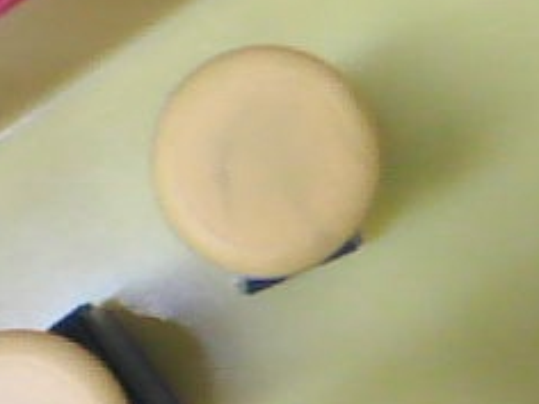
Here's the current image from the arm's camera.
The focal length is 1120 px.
**Tell me how wide the yellow button at (266, 167) is. Report lengths in centimeters.**
3.7 cm

**What depth would a depth sensor at the camera report for the yellow button at (266, 167)? Report lengths in centimeters.**
18.6 cm

